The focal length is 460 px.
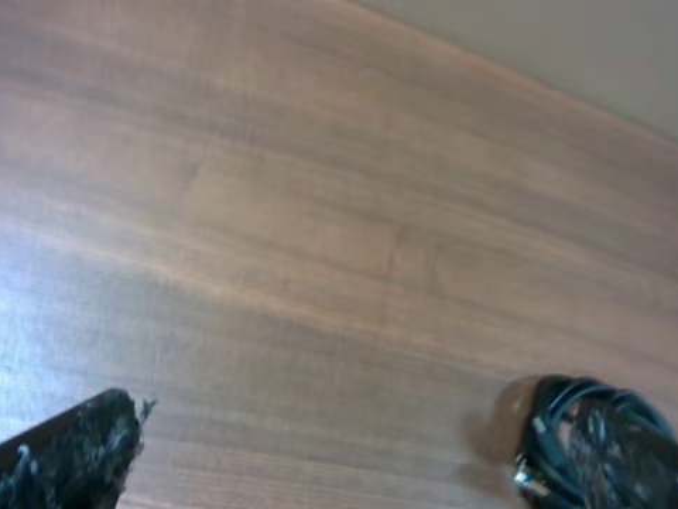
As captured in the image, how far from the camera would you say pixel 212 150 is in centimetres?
36.1

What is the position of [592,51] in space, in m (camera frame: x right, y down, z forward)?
(0.291, -0.233, 0.508)

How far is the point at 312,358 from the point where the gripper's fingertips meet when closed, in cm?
21.4

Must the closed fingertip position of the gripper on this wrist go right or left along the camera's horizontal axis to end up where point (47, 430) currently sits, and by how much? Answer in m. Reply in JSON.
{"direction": "left", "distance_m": 0.049}

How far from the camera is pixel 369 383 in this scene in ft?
1.01

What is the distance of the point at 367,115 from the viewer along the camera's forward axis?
0.43 metres

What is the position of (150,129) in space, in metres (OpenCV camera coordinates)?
(-0.143, -0.095, 0.354)

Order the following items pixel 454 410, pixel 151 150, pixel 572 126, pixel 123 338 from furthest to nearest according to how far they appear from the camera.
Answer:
pixel 572 126, pixel 151 150, pixel 454 410, pixel 123 338

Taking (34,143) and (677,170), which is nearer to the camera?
(34,143)

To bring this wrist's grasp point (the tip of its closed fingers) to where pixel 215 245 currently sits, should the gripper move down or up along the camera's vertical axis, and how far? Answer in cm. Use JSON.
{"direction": "up", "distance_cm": 4.0}

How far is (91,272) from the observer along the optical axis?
0.956 feet

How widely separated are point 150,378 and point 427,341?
0.19 metres

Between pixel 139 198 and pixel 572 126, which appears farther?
pixel 572 126

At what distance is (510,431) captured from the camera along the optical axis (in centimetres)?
31.9

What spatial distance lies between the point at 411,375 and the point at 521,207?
0.21 meters

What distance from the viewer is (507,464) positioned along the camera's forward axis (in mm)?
308

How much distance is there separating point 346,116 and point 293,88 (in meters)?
0.06

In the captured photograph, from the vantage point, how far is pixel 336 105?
425 mm

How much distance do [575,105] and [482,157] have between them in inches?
7.70

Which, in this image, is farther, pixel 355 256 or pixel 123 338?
pixel 355 256

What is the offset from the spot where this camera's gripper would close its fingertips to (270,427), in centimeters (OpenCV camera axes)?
(-4.4, 7.0, 18.2)

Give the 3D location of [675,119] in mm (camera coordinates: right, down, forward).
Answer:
(429, -172, 558)

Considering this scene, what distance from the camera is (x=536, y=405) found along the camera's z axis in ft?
1.06

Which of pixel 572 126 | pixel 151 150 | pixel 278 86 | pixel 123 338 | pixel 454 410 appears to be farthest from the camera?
pixel 572 126

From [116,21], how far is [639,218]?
0.55m

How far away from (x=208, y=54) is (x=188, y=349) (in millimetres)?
266

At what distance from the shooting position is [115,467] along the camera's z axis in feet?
0.29
